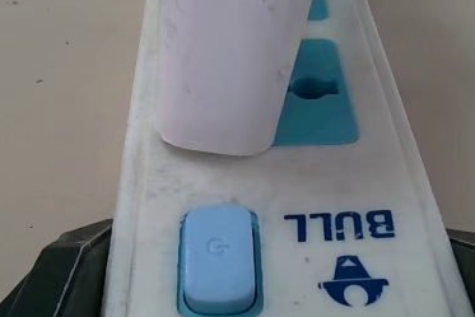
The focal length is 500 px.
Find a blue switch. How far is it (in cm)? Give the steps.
Pixel: (217, 259)
Edge pixels: (178, 261), (257, 261)
Size in the image = 257 − 178 = 79 px
True size ≈ 1.2 cm
Depth = focal length × true size / size in the image = 500 × 1.2 / 79 = 7.6 cm
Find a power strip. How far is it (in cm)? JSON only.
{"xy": [282, 256], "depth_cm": 8.1}
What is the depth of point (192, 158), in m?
0.094
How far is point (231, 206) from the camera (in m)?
0.083
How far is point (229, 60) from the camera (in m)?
0.080
